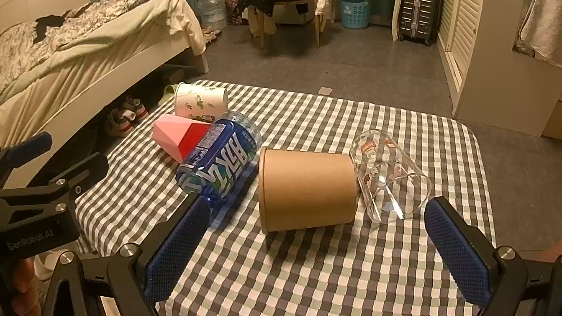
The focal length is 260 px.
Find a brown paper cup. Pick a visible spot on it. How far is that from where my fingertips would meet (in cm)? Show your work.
Where the fingertips would meet: pixel (320, 192), depth ≈ 12.9 cm
Brown paper cup: pixel (303, 188), depth ≈ 21.9 cm
Forward = object depth − fingertip depth = 21.9 − 12.9 = 9.0 cm
Right of the fingertips ≈ -1.4 cm
Down from the fingertips ≈ 2.2 cm
Straight-line distance = √(forward² + right² + down²) = √(9.0² + (-1.4)² + 2.2²) = 9.4 cm
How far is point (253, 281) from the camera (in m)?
0.208
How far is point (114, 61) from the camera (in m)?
0.978
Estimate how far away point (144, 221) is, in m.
0.245
